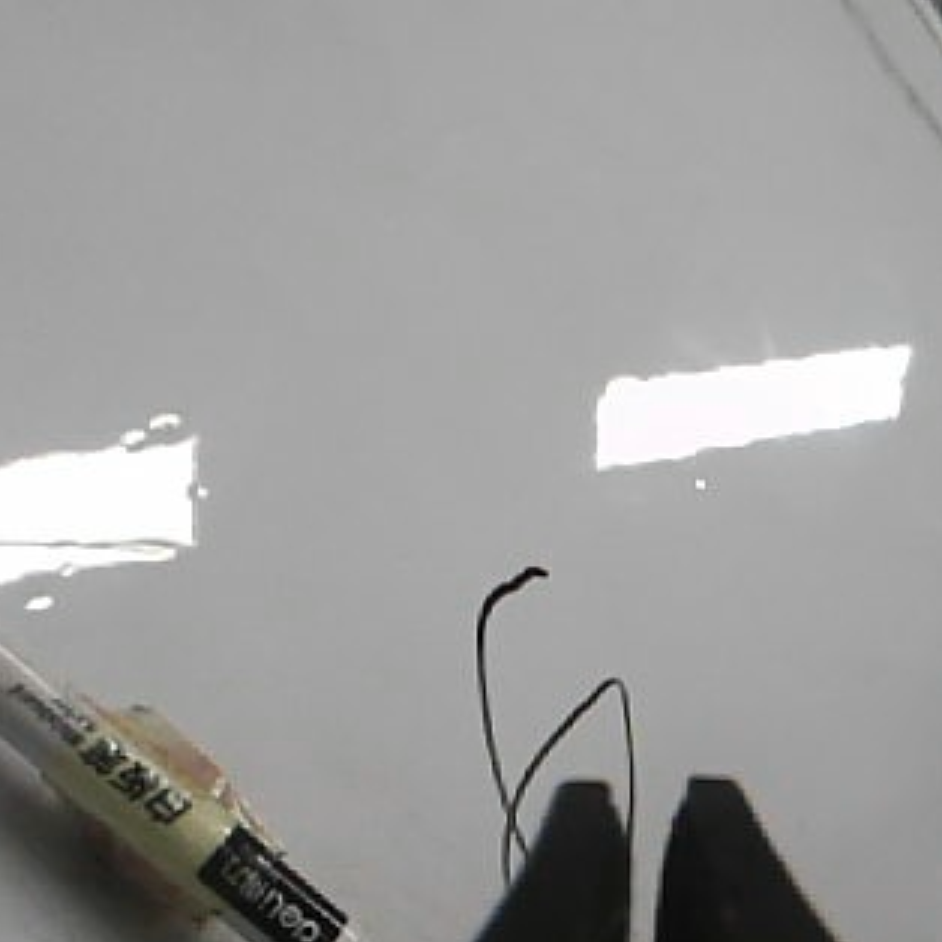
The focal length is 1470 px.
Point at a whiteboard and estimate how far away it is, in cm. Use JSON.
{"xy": [244, 226], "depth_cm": 39.3}
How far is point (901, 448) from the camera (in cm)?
51.7
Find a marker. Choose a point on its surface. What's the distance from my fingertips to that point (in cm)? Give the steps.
Where the fingertips would meet: at (645, 885), depth ≈ 11.6 cm
Marker: at (163, 802), depth ≈ 27.4 cm
Forward = object depth − fingertip depth = 27.4 − 11.6 = 15.8 cm
Right of the fingertips ≈ -8.9 cm
Down from the fingertips ≈ 2.9 cm
Straight-line distance = √(forward² + right² + down²) = √(15.8² + (-8.9)² + 2.9²) = 18.4 cm
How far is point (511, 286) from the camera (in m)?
0.444
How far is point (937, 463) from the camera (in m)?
0.525
